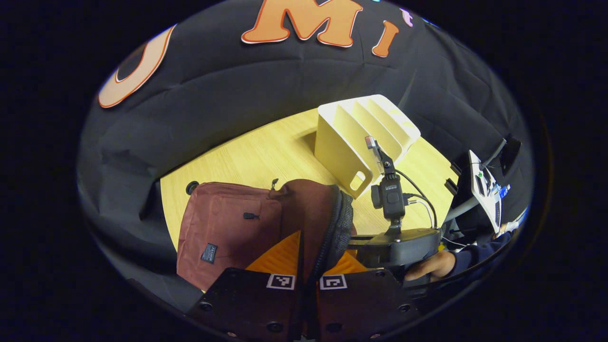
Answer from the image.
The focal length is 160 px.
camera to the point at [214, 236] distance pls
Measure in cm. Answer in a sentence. Relative to the camera, the point at [214, 236] sits at a depth of 25.0 centimeters.
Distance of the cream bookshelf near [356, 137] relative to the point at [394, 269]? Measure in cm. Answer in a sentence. Between the point at [394, 269] and the cream bookshelf near [356, 137], the distance is 38.1 centimeters.
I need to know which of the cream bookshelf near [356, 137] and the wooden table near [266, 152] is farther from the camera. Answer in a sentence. Between the cream bookshelf near [356, 137] and the wooden table near [266, 152], the one lying at greater depth is the wooden table.
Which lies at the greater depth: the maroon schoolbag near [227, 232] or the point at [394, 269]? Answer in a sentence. Given the maroon schoolbag near [227, 232] and the point at [394, 269], the farther one from the lens is the maroon schoolbag near [227, 232].
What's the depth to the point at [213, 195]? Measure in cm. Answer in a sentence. The point at [213, 195] lies at roughly 29.9 centimeters from the camera.
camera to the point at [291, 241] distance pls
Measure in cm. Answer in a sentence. The distance from the camera to the point at [291, 241] is 11.7 centimeters.
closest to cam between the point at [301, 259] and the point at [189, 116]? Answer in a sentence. Of the point at [301, 259] and the point at [189, 116], the camera is closer to the point at [301, 259].
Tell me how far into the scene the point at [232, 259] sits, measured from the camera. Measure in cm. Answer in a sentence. In this image, the depth of the point at [232, 259] is roughly 23.1 centimeters.
